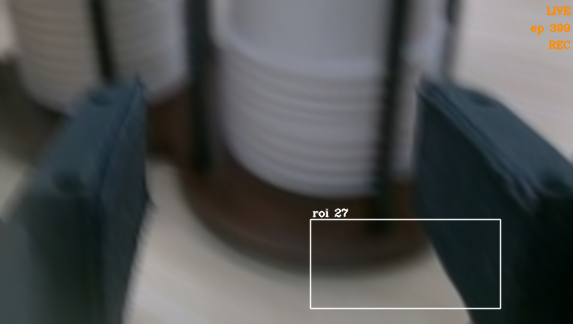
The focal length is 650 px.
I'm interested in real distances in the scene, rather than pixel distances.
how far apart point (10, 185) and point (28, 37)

5.6 cm

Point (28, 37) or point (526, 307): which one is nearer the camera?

point (526, 307)

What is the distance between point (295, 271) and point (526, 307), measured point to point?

13.2 cm

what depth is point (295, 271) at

20.4 cm

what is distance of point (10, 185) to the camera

23.2 cm

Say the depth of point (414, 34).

18.9 cm

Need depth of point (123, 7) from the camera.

22.4 cm

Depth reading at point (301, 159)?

20.6 cm

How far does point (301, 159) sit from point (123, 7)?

8.5 cm

